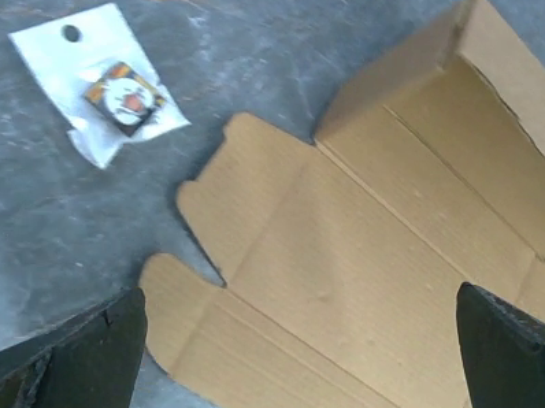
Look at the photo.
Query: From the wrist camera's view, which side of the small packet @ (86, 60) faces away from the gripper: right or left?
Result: left
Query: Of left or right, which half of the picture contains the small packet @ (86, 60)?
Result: left
